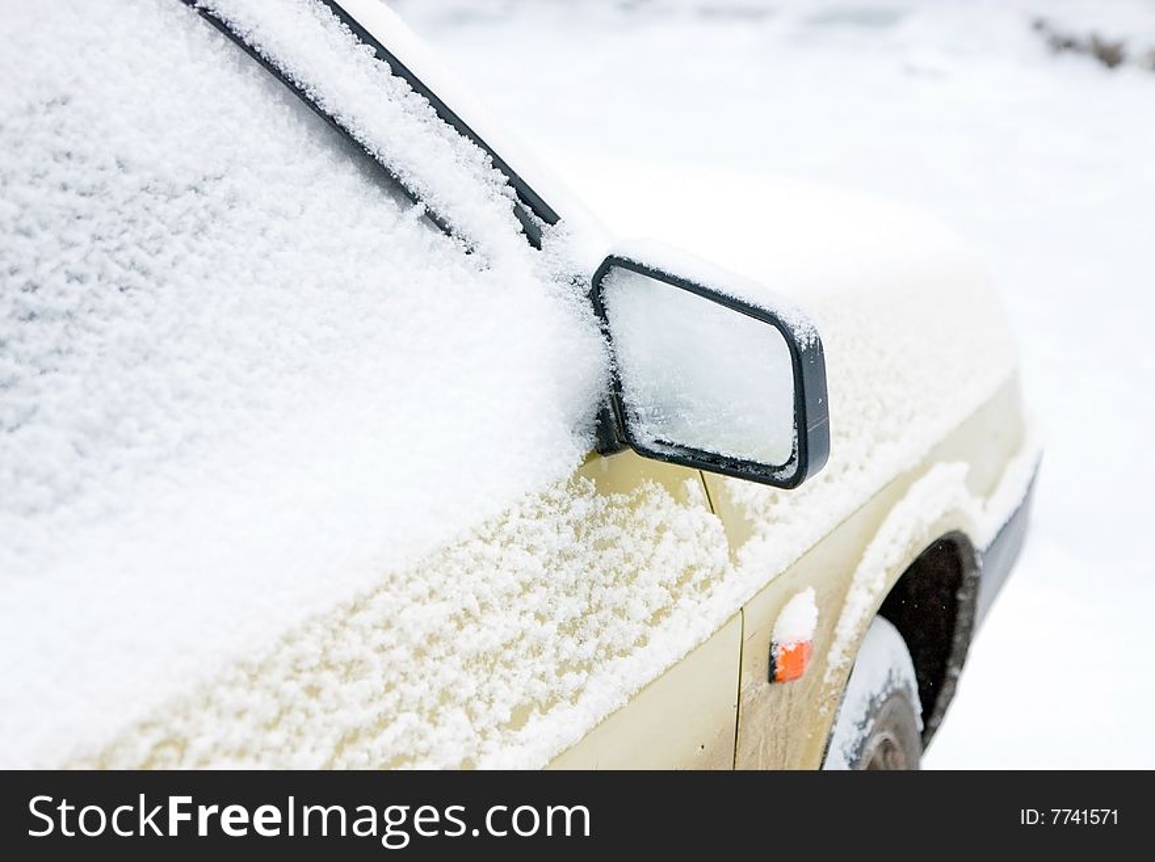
Question: How far does the black mirror housing lie from the point of view of this shot?
Answer: 106.1cm

Question: Where along the depth axis is the mirror glass, counting from the camera?
Answer: 106.2cm

Question: Work out which of pixel (297, 221) and pixel (799, 556) is closer to the camera.
Answer: pixel (297, 221)

Question: What distance separates the black mirror housing at (691, 378) from the mirror glass at (700, 371)?
Answer: 0.8cm

Question: Say how far pixel (505, 701) is from pixel (297, 221).
Answer: 33.9cm

Question: distance from camera to pixel (505, 701)?
Answer: 98.4cm

